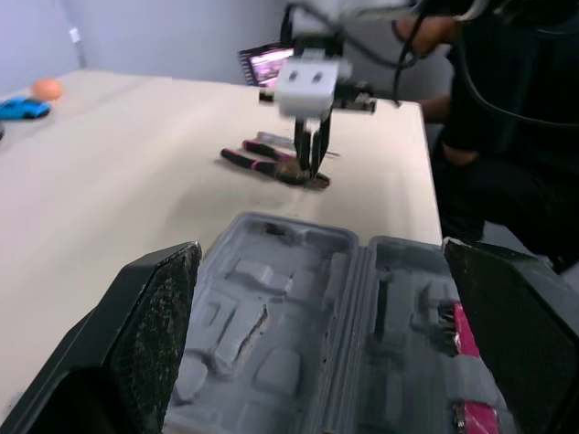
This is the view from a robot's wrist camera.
Depth difference? the pink-and-black pliers @ [267, 164] vs. the spot at pixel [374, 272]. Use inches.
6.0 inches
Depth difference? the spot at pixel [418, 164] vs. the spot at pixel [410, 299]. Use inches.
8.0 inches
Depth difference? the spot at pixel [7, 121] vs. the spot at pixel [449, 344]. Use inches.
12.9 inches
If I'm looking through this camera, how far away is the spot at pixel [347, 35] in inches?
11.2 inches
Find out if the spot at pixel [362, 289] is farther than 14 inches from the camera
no
